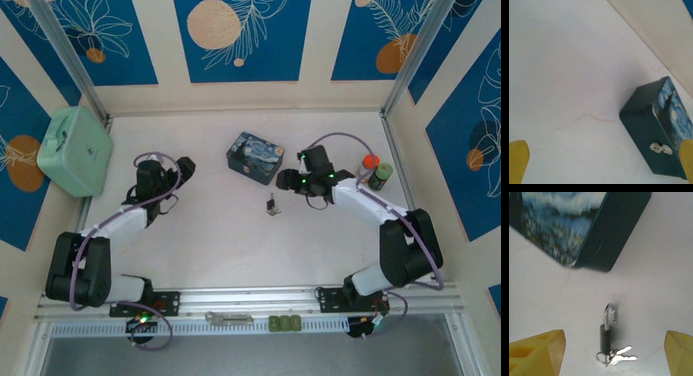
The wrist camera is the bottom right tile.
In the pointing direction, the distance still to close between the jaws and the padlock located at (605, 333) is 73 millimetres.
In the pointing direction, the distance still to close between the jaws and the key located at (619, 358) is 62 millimetres.
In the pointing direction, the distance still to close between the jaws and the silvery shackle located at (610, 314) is 94 millimetres.
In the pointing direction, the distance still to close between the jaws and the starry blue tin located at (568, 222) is 85 millimetres.
